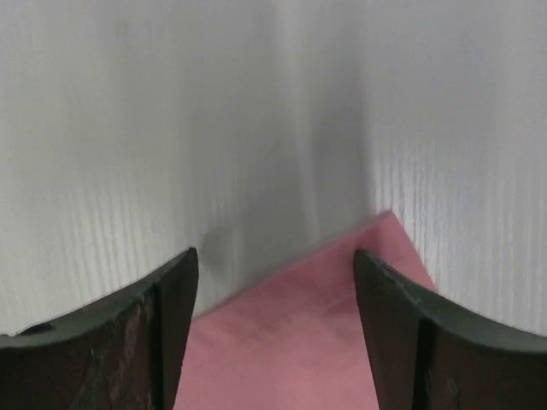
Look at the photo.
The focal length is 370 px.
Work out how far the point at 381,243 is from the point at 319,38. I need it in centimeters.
8 cm.
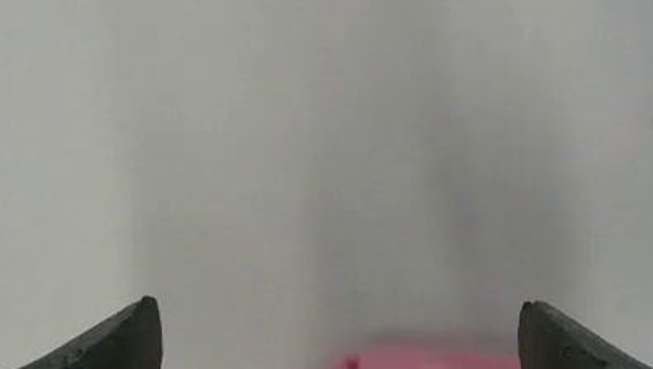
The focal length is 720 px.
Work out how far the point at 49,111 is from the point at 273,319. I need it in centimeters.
11 cm.
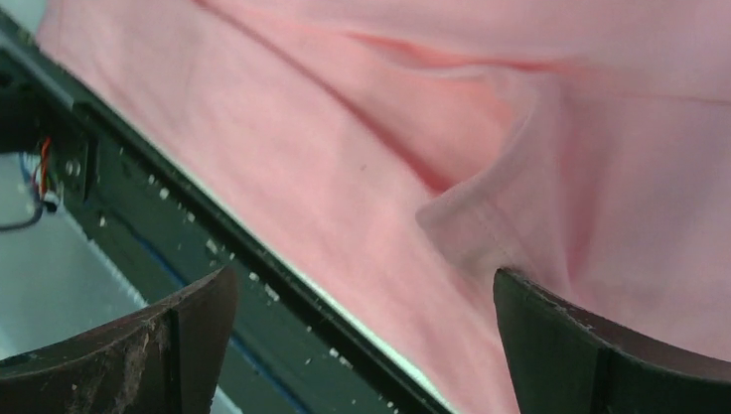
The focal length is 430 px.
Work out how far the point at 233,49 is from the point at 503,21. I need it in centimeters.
16 cm.
